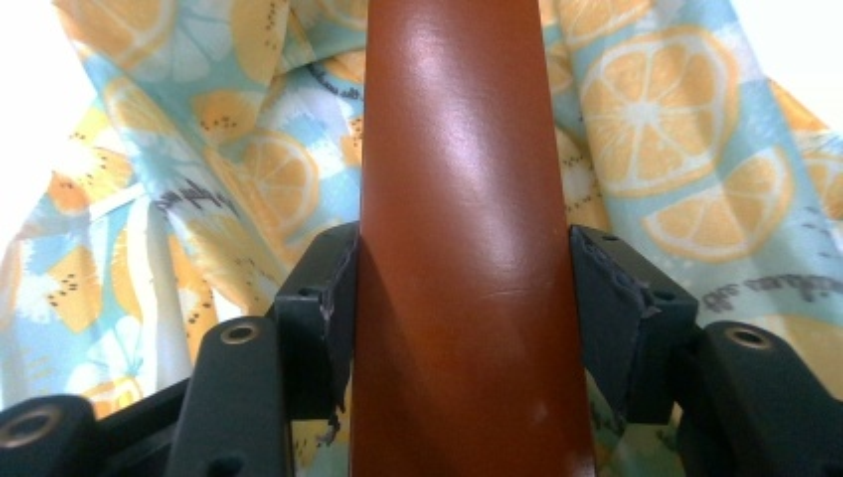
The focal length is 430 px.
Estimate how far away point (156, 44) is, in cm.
11.9
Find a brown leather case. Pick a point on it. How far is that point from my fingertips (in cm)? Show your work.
Where the fingertips would meet: pixel (455, 263), depth ≈ 11.2 cm
Brown leather case: pixel (458, 199), depth ≈ 9.4 cm
Forward = object depth - fingertip depth = 9.4 - 11.2 = -1.8 cm
Right of the fingertips ≈ -0.1 cm
Down from the fingertips ≈ -1.5 cm
Total distance = √(forward² + right² + down²) = √((-1.8)² + (-0.1)² + (-1.5)²) = 2.3 cm
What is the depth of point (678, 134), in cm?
11.3
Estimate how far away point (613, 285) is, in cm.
7.6
